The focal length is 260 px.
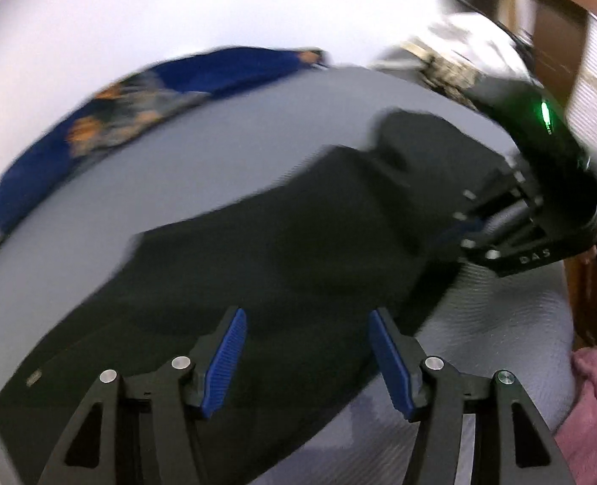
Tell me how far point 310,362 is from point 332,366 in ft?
0.047

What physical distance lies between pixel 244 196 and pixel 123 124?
12.99 inches

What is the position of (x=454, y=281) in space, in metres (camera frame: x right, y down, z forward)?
(0.129, 0.032, 0.188)

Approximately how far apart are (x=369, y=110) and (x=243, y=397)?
0.452 m

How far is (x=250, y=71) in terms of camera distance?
46.9 cm

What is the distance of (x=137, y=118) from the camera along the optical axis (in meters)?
0.375

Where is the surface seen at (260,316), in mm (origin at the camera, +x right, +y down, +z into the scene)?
(-27, 52, 179)

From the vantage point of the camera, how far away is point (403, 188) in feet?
0.852

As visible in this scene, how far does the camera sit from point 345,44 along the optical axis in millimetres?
656

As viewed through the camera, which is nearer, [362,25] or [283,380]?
[283,380]

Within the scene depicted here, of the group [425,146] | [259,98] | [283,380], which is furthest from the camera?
[259,98]

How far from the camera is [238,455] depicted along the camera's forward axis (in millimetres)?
117

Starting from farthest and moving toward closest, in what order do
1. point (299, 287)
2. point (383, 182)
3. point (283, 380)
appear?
1. point (383, 182)
2. point (299, 287)
3. point (283, 380)

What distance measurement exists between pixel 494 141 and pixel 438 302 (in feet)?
1.272

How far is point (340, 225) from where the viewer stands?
232mm

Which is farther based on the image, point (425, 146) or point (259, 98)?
point (259, 98)

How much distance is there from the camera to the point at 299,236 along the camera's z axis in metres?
0.225

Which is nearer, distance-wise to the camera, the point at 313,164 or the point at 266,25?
the point at 313,164

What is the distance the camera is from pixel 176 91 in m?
0.393

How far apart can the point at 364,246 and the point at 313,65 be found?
23.40 inches

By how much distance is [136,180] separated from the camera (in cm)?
30.8

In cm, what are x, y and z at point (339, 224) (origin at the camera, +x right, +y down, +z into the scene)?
(3.6, -1.6, 23.2)

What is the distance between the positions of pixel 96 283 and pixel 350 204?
10.65 inches
